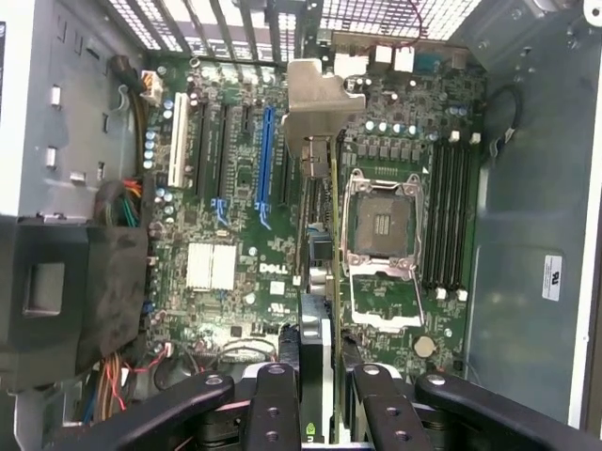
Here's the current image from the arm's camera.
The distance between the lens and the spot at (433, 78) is 35.6cm.
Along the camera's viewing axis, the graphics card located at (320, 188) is 35.5cm out.
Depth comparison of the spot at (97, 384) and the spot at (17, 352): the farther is the spot at (97, 384).
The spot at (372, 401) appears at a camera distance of 8.8cm.
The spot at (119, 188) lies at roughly 29.7cm from the camera.
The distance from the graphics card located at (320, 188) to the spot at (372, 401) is 27.9cm.
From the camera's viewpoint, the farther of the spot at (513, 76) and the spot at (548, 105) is the spot at (513, 76).
